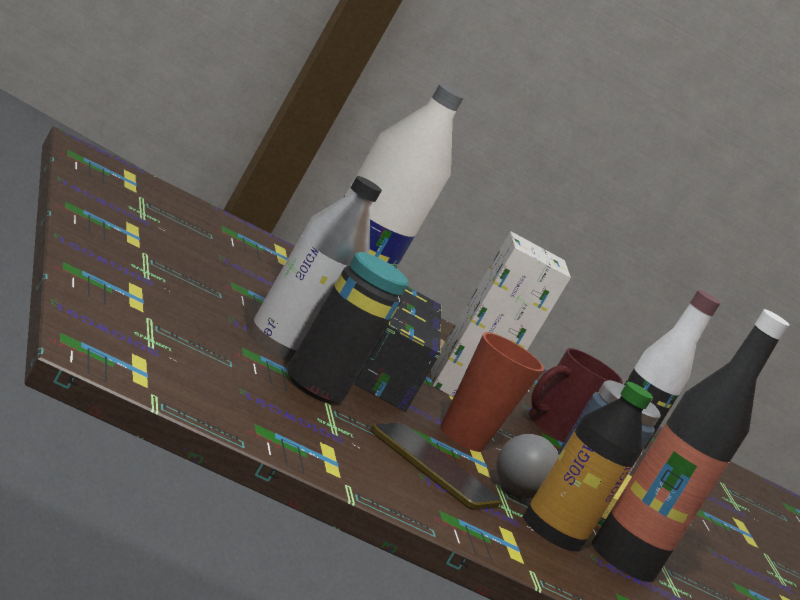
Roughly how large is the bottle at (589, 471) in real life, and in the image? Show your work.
Real size ≈ 18.1 cm
Endpoints: (547, 540), (641, 387)
Size in pixels = √((641 - 547)² + (540 - 387)²) = 180 px
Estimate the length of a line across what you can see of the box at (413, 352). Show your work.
Real size ≈ 6.2 cm
Endpoints: (382, 336), (433, 363)
Size in pixels = √((433 - 382)² + (363 - 336)²) = 58 px
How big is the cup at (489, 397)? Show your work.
Real size ≈ 12.6 cm
Endpoints: (465, 447), (516, 345)
Size in pixels = √((516 - 465)² + (447 - 345)²) = 114 px
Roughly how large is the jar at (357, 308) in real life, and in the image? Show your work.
Real size ≈ 15.5 cm
Endpoints: (308, 394), (385, 262)
Size in pixels = √((385 - 308)² + (394 - 262)²) = 153 px
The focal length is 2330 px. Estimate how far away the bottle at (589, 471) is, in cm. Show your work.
Depth = focal length · real size / size in pixels = 2330 · 18.1 / 180 = 234.3 cm
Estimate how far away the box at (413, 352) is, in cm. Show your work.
Depth = focal length · real size / size in pixels = 2330 · 6.2 / 58 = 249.1 cm
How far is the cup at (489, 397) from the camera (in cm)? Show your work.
Depth = focal length · real size / size in pixels = 2330 · 12.6 / 114 = 257.5 cm
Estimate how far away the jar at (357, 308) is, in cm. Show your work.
Depth = focal length · real size / size in pixels = 2330 · 15.5 / 153 = 236.0 cm
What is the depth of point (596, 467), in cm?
231.9
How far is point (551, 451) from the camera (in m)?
2.396
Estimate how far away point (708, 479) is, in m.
2.356
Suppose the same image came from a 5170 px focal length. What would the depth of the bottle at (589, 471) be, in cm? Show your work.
Depth = focal length · real size / size in pixels = 5170 · 18.1 / 180 = 519.9 cm
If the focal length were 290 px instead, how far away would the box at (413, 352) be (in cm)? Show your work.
Depth = focal length · real size / size in pixels = 290 · 6.2 / 58 = 31.0 cm
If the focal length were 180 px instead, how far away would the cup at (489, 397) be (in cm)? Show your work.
Depth = focal length · real size / size in pixels = 180 · 12.6 / 114 = 19.9 cm
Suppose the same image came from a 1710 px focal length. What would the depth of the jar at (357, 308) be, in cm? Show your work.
Depth = focal length · real size / size in pixels = 1710 · 15.5 / 153 = 173.2 cm
